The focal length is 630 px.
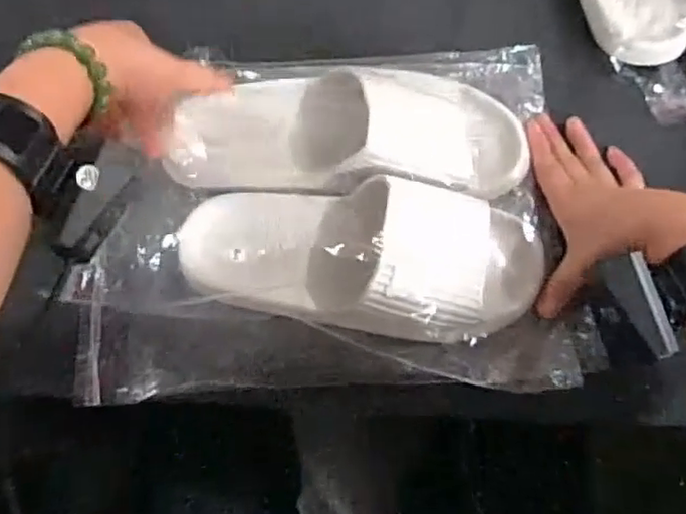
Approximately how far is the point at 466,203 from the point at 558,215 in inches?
3.22

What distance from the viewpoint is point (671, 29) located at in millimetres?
537

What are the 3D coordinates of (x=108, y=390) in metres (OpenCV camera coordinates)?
(-0.169, 0.096, 0.455)

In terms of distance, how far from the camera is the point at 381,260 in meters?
0.428

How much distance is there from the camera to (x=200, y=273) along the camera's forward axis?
0.474 metres

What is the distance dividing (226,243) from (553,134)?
0.283 metres

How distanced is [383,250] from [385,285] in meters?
0.024

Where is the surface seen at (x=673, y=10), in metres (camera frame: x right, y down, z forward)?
(0.286, -0.213, 0.545)

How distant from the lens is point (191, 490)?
551 mm

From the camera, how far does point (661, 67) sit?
54.6 centimetres

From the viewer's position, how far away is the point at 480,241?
459 millimetres

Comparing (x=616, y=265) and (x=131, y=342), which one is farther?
(x=131, y=342)

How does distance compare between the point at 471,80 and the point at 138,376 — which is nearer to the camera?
the point at 138,376

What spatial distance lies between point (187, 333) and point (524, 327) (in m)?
0.256

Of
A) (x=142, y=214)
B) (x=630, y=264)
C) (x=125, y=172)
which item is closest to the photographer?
(x=125, y=172)

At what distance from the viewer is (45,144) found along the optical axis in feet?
1.111

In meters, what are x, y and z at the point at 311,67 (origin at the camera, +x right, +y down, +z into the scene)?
(-0.026, -0.155, 0.517)

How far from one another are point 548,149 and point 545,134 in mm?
16

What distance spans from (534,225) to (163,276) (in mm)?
293

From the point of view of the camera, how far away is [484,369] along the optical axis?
1.479ft

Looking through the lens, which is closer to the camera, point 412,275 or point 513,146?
point 412,275

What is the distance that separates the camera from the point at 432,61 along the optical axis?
0.556m

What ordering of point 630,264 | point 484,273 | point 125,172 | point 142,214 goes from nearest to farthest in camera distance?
point 125,172, point 630,264, point 484,273, point 142,214
